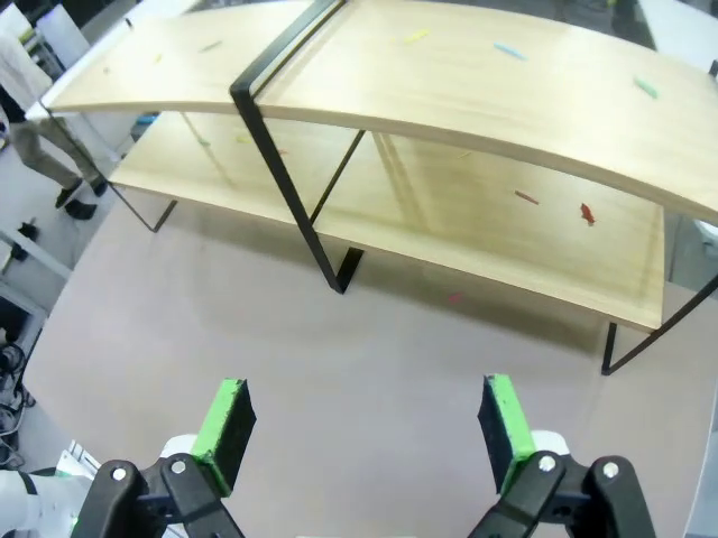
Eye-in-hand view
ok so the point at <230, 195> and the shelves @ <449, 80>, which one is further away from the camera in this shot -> the point at <230, 195>
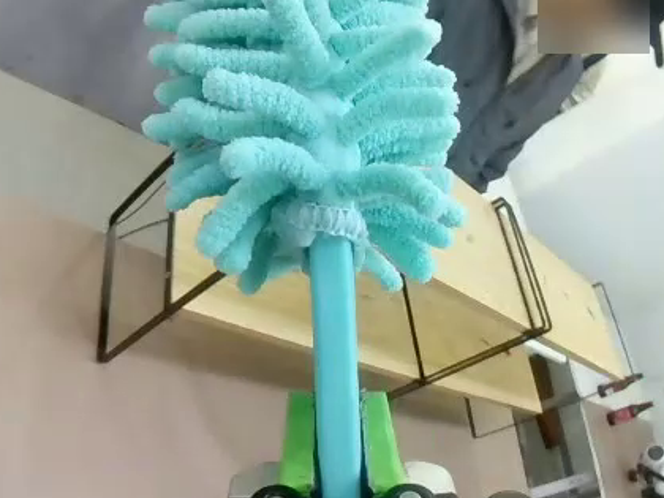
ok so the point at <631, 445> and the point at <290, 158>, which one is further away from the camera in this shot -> the point at <631, 445>
